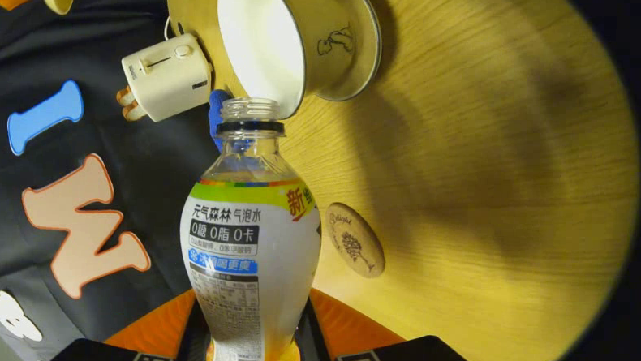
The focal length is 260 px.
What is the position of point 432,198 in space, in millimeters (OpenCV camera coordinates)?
(63, 11, 136)

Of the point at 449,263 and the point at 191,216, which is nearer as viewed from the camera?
the point at 191,216

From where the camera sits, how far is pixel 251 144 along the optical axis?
9.9cm

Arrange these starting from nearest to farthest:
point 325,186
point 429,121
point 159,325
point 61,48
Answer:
1. point 159,325
2. point 429,121
3. point 325,186
4. point 61,48

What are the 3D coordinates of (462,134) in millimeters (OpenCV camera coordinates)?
(64, -22, 100)

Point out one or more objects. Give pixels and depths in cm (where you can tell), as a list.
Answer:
- round wooden coaster (355, 241): 24.2 cm
- labelled water bottle (251, 243)
- white teacup (262, 36)

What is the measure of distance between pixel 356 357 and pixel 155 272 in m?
0.688

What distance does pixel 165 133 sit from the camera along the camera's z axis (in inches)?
23.28

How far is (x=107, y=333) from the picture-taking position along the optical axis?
439 millimetres

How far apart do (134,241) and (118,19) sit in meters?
0.721

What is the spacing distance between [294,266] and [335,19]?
11.1 cm

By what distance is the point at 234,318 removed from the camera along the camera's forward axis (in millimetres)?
89

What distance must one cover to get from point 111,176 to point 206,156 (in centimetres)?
27.8

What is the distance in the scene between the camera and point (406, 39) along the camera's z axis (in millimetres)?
96

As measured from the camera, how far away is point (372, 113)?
0.146m

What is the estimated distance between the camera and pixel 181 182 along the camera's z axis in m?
0.615

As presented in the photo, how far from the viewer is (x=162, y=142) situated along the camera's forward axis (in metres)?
0.590

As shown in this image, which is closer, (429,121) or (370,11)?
(370,11)
